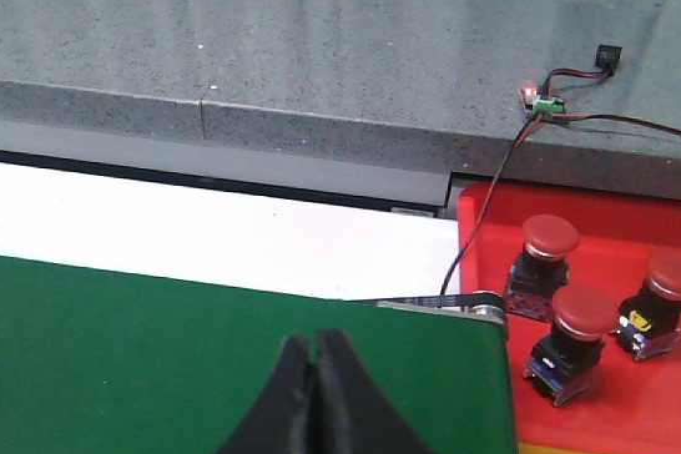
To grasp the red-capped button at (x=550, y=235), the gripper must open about 1.4 inches.
